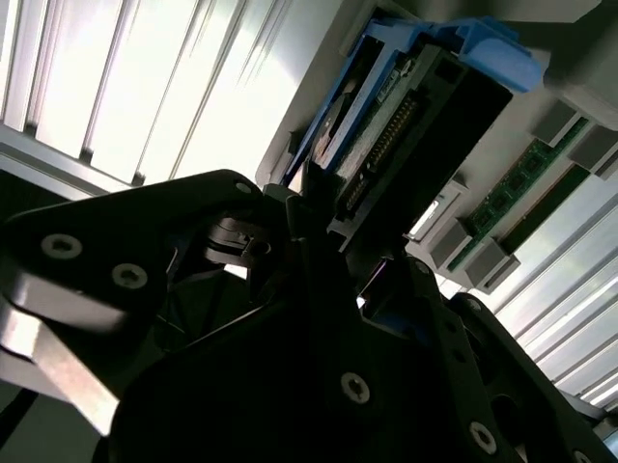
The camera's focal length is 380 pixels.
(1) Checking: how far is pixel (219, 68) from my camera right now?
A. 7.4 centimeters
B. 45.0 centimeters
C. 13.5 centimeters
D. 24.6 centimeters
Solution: D. 24.6 centimeters
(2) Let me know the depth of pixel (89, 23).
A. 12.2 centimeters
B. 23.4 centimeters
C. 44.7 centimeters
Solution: B. 23.4 centimeters
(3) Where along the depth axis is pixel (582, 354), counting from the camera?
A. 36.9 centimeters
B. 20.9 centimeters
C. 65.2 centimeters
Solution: A. 36.9 centimeters
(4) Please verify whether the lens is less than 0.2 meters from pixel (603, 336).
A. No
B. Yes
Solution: A. No
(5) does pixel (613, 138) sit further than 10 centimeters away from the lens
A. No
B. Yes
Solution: B. Yes
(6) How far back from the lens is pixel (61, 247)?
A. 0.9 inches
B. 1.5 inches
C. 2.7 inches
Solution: C. 2.7 inches
